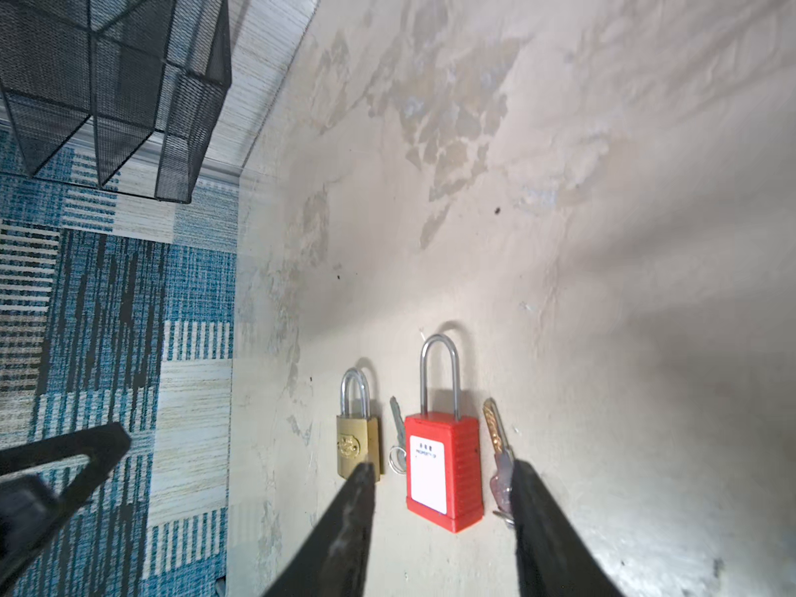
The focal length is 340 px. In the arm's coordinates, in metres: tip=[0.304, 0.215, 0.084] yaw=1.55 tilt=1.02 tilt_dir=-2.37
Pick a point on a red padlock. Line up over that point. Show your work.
Red padlock: at (444, 473)
Where the gripper would land: (564, 444)
Gap right in the image ≈ -0.053 m
Gap up in the image ≈ -0.018 m
Image right, in the arm's axes = (cos(yaw), sin(yaw)) = (cos(1.55), sin(1.55)) = (0.021, 1.000)
Image up, in the arm's axes = (-sin(yaw), cos(yaw)) = (-1.000, 0.021)
Move = gap right * image right + gap up * image up = -0.053 * (0.021, 1.000) + (-0.018) * (-1.000, 0.021) = (0.017, -0.053) m
Target = tip + move = (0.304, 0.215) + (0.017, -0.053) = (0.321, 0.162) m
Length of the move = sqrt(0.017^2 + (-0.053)^2) = 0.056 m
Lined up before moving (within 0.02 m)? 0.056 >= 0.02, so no
